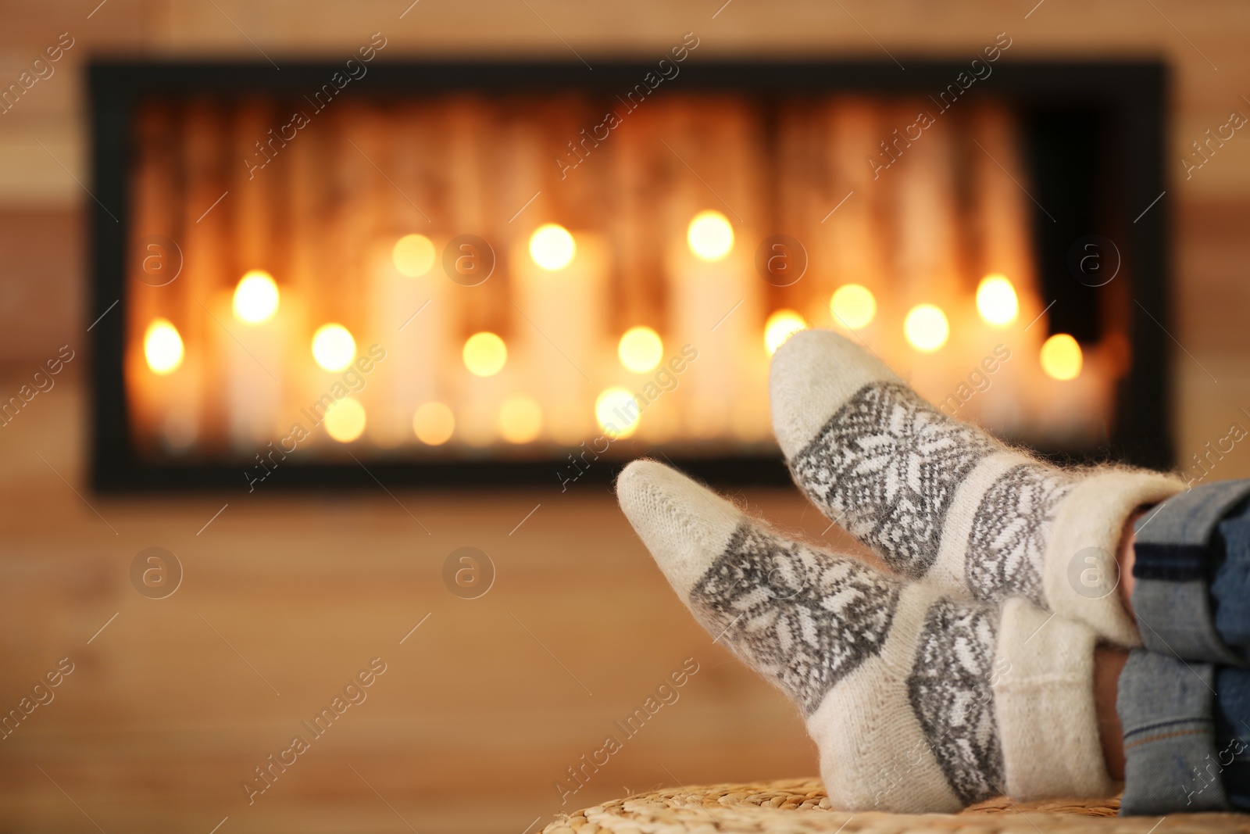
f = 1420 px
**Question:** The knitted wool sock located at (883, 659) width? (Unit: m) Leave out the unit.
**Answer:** 0.12

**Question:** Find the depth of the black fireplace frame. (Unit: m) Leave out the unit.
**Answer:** 1.31

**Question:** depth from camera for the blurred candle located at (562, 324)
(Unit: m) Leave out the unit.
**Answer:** 1.37

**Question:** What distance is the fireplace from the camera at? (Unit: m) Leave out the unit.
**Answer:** 1.40

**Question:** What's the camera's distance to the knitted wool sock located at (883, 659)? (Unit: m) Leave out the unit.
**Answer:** 0.80

